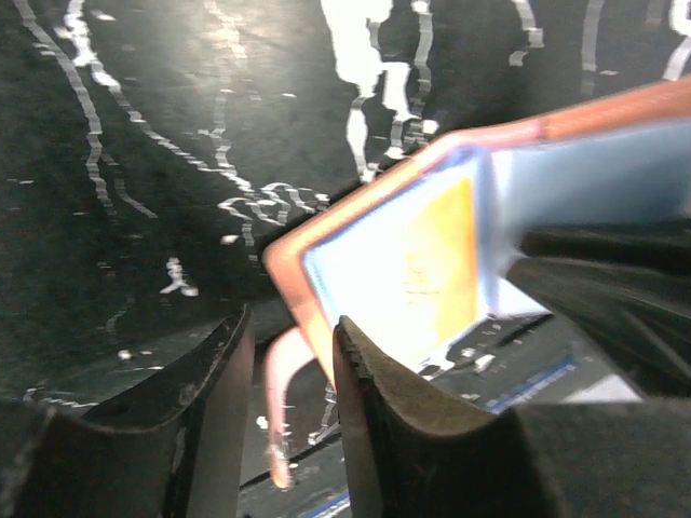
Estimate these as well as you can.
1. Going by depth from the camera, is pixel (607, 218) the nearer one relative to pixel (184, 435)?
no
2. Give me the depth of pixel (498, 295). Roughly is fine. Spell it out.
twenty centimetres
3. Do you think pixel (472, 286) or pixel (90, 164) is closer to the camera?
pixel (90, 164)
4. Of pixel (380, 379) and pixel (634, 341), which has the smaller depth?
pixel (380, 379)
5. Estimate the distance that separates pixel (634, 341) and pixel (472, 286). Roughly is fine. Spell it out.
six centimetres
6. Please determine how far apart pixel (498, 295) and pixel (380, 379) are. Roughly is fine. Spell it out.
thirteen centimetres
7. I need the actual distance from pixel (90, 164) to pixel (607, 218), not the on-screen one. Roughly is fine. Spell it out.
seventeen centimetres
